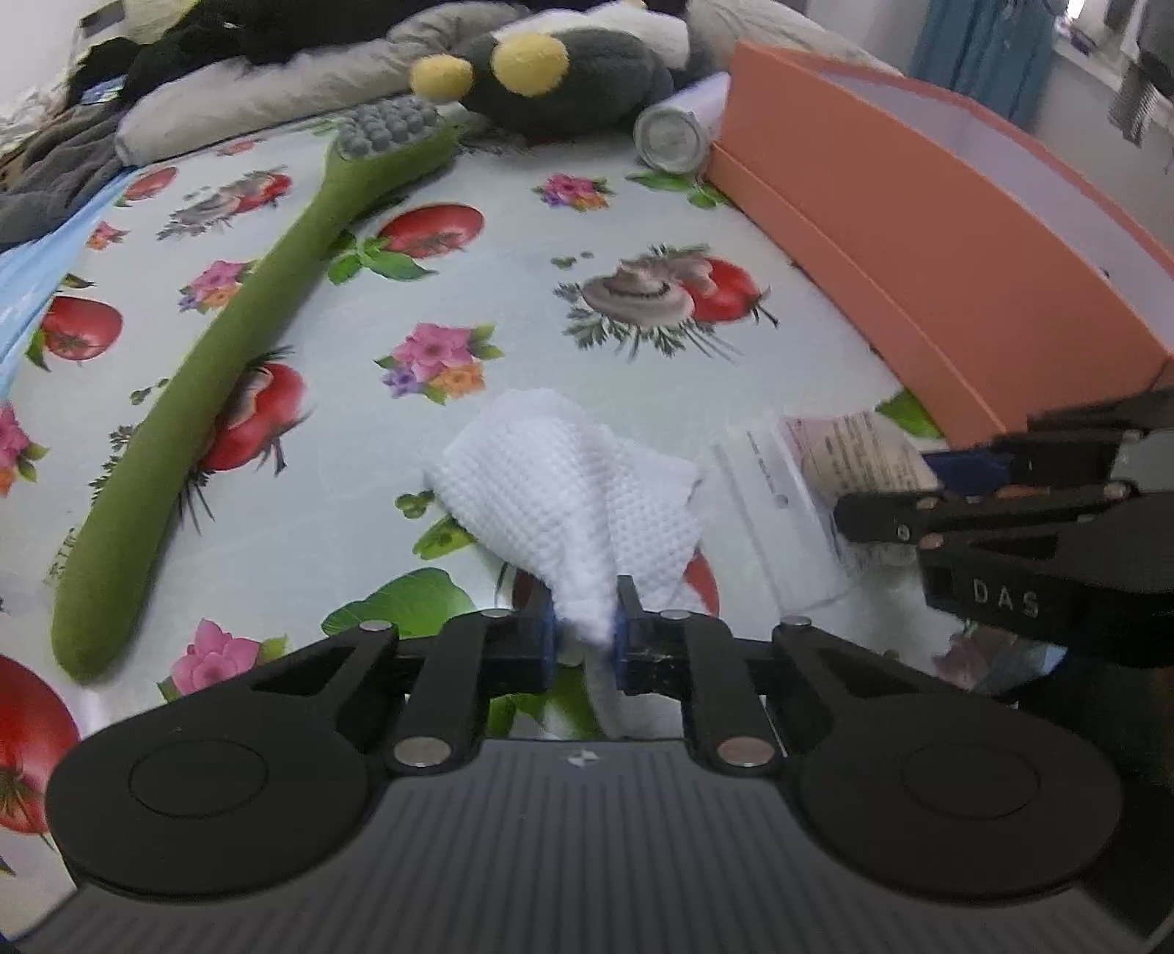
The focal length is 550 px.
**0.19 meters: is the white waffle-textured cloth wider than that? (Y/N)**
N

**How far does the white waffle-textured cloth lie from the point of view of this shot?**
About 0.156 meters.

